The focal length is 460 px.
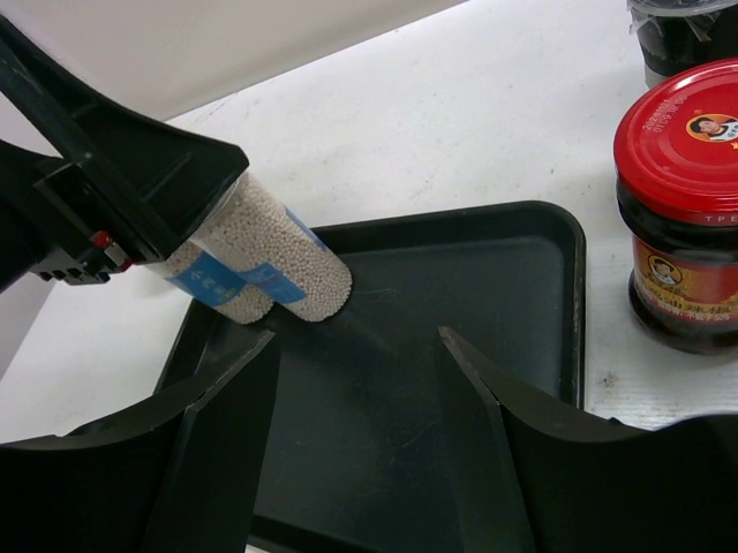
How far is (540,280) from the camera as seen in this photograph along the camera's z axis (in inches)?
11.67

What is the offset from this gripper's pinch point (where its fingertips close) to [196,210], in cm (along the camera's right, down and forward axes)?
(-7.9, -5.3, 6.8)

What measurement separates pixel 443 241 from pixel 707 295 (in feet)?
0.611

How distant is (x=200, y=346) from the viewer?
1.388ft

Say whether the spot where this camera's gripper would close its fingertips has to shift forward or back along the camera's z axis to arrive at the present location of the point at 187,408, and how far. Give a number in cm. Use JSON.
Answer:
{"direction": "back", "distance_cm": 6.6}

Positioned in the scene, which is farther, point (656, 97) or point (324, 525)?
point (324, 525)

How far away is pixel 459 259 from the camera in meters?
0.335

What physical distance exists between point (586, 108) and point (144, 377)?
46.7cm

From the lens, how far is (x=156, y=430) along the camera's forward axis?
0.071m

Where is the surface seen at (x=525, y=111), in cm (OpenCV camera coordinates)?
(12.9, -14.2, 37.7)

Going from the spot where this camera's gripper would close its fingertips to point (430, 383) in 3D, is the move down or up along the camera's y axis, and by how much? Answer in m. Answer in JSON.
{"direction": "down", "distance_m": 0.048}

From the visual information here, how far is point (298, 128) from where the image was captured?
53.8 centimetres

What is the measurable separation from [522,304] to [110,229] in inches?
9.32

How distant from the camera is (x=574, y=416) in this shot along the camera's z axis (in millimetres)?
76

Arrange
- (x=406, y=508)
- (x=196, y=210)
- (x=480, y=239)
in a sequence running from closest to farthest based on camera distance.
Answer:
(x=196, y=210), (x=406, y=508), (x=480, y=239)

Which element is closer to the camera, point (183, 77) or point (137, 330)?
point (137, 330)

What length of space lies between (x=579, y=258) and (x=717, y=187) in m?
0.130

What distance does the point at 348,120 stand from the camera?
494mm

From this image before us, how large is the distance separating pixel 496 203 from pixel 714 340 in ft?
0.565

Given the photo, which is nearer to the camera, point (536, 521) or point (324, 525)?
point (536, 521)

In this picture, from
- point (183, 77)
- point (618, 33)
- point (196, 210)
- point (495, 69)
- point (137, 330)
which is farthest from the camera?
point (183, 77)

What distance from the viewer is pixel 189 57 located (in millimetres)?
680

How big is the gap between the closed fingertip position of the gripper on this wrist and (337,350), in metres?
0.205

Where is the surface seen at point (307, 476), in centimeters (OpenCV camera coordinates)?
(-4.4, 13.4, 31.0)

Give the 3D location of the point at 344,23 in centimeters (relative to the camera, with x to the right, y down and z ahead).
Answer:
(-3.5, -33.1, 58.0)

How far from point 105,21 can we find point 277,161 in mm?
388

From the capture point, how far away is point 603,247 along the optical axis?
28.7 cm
